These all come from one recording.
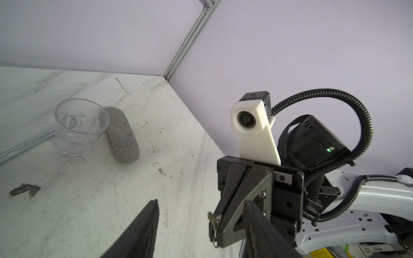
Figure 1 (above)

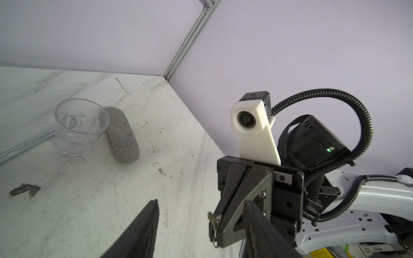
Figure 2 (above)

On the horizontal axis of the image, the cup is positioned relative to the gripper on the left.
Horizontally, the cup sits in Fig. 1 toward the left.
